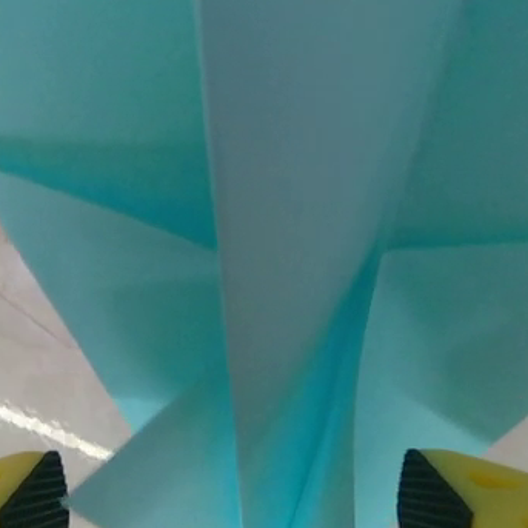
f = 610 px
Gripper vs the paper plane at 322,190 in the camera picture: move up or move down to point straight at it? up
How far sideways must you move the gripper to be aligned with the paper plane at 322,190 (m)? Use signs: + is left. -0.013
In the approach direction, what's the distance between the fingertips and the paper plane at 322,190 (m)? 0.017
